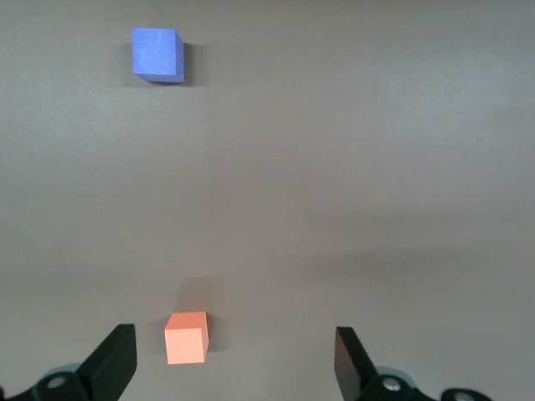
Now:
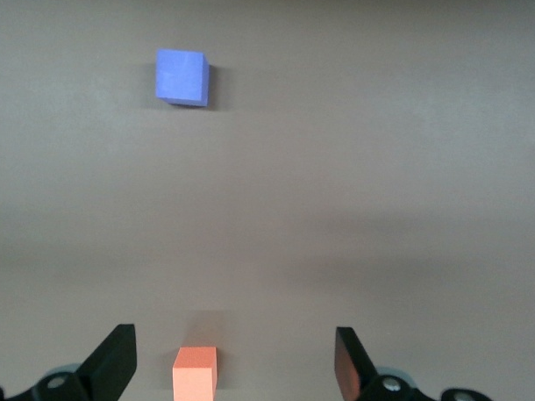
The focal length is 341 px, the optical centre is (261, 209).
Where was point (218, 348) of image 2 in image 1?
[208, 313]
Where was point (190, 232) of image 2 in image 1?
[175, 203]
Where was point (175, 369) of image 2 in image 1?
[167, 331]
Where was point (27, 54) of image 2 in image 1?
[10, 39]
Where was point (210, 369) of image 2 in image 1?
[200, 330]
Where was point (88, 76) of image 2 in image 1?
[69, 58]
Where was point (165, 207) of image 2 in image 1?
[150, 180]
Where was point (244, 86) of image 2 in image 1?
[218, 61]
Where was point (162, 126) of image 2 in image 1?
[143, 103]
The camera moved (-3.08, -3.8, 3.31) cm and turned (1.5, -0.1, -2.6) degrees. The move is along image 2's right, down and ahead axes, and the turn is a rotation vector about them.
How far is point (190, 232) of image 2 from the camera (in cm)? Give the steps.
Same point in image 1: (175, 203)
Lens distortion: small
With the camera's turn undone = (175, 203) rotated by (-1.5, 0.1, 2.6) degrees = (176, 208)
Disparity in y = 208 - 232 = -24 px
Pixels from centre = 208 - 209 = -1 px
Depth = (focal length × move down - pixels from centre × move ahead) / disparity = (341 × (-3.8) - (-1) × 3.31) / (-24) = (-1295.8 - (-3.31)) / (-24) = -1292.49 / (-24) = 53.9 cm
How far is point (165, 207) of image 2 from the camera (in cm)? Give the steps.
Same point in image 1: (150, 180)
Lens distortion: small
With the camera's turn undone = (150, 180) rotated by (-1.5, 0.1, 2.6) degrees = (152, 184)
Disparity in y = 184 - 207 = -23 px
Pixels from centre = 184 - 209 = -25 px
Depth = (focal length × move down - pixels from centre × move ahead) / disparity = (341 × (-3.8) - (-25) × 3.31) / (-23) = (-1295.8 - (-82.75)) / (-23) = -1213.05 / (-23) = 52.7 cm
